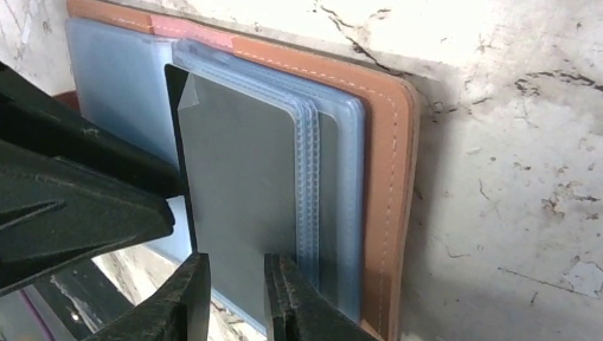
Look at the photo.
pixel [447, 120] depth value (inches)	4
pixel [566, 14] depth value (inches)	4
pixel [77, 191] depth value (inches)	6
